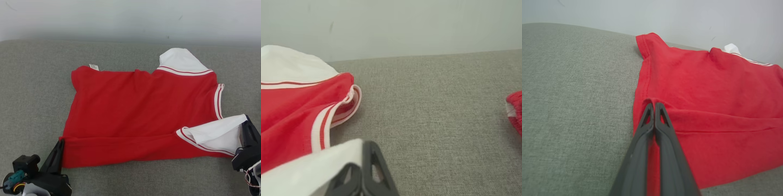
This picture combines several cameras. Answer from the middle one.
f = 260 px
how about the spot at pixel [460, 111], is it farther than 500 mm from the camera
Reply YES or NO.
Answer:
NO
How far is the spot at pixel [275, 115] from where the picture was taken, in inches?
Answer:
7.4 in
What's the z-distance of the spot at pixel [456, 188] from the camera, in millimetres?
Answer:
149 mm
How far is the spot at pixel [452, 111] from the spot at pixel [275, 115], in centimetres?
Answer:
13.5 cm
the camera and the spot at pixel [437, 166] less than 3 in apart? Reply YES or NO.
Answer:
NO
